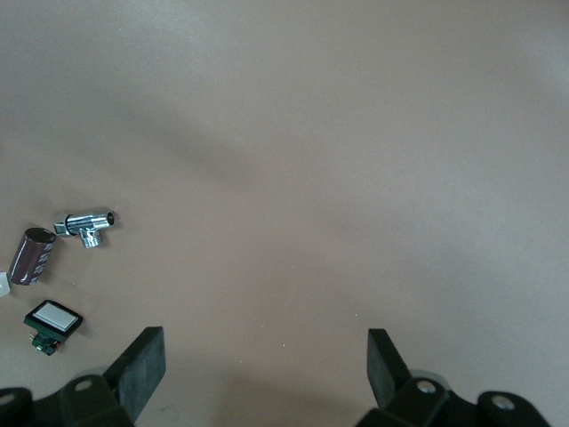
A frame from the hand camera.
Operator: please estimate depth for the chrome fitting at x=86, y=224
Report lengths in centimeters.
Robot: approx. 37.0 cm
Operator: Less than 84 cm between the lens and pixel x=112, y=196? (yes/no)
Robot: yes
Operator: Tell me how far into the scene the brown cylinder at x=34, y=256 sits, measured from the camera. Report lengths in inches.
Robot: approx. 14.8 in
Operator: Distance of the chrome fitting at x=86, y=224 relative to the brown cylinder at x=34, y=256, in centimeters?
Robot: approx. 7.1 cm
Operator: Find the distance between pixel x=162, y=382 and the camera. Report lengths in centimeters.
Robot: approx. 44.2 cm
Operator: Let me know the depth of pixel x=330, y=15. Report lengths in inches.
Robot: approx. 13.0 in
